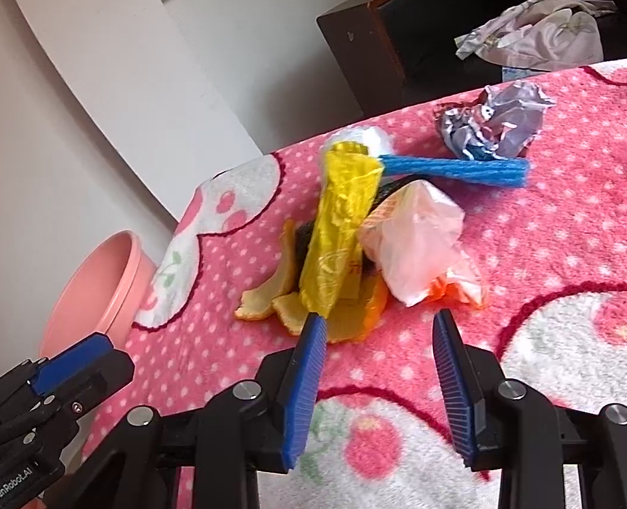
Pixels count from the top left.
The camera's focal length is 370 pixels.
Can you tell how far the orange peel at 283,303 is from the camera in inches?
9.0 in
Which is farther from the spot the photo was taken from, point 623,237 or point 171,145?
point 171,145
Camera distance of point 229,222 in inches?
14.6 in
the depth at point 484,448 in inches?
2.5 in
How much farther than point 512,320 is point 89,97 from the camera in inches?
19.2 in
